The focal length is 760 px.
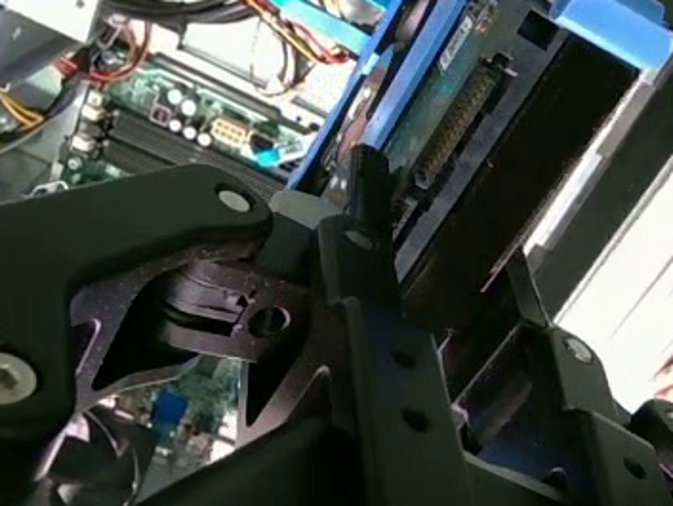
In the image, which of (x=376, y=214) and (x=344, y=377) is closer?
(x=344, y=377)

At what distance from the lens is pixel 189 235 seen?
0.324ft

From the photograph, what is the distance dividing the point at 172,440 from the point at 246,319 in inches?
17.88

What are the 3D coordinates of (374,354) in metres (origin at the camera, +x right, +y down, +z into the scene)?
(0.005, 0.012, 0.089)

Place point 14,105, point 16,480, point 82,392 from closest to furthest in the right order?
point 16,480 → point 82,392 → point 14,105

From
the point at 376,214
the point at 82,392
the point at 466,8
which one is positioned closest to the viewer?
the point at 82,392

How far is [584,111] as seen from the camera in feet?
0.387

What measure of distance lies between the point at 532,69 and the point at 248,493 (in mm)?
79

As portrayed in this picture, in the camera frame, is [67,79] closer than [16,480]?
No

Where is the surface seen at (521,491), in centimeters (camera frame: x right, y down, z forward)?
(2.2, 2.9, 8.8)

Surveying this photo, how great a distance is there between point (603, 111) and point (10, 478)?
0.318ft

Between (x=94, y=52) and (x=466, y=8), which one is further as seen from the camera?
(x=94, y=52)

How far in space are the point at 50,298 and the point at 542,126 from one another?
78mm

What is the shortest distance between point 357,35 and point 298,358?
192 mm

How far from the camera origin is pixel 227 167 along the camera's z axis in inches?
18.10

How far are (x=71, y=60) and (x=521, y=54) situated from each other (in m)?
0.338

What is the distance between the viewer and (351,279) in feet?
0.342

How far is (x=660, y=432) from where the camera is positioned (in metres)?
0.115

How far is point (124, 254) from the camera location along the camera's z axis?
0.296 ft

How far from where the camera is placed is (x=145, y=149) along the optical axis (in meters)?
0.460

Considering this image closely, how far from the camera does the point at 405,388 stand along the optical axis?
3.38 inches

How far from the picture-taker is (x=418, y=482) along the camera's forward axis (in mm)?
74

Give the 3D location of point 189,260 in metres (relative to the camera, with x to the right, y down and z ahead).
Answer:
(-0.019, 0.001, 0.101)
